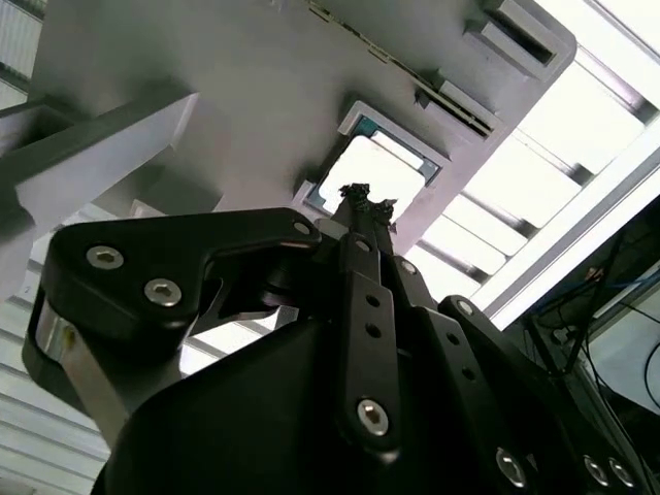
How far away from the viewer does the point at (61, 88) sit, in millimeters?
207 millimeters.
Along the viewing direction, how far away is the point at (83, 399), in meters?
0.072 meters.
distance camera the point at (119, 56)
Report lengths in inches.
7.8 inches.
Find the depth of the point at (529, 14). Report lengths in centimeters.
15.7 centimeters.
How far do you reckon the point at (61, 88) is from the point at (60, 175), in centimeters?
12.2 centimeters.
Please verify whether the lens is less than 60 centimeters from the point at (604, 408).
No.
